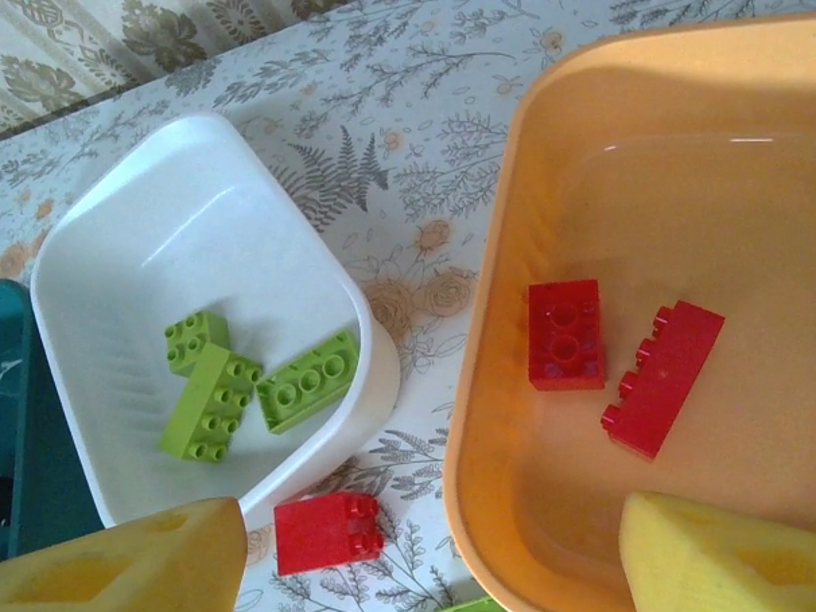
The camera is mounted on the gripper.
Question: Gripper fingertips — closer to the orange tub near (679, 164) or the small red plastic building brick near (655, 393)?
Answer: the small red plastic building brick

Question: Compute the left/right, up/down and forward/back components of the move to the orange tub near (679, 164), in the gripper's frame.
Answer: 130 mm right, then 32 mm up, then 207 mm forward

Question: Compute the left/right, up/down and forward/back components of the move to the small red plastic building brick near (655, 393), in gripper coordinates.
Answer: 91 mm right, then 43 mm down, then 108 mm forward

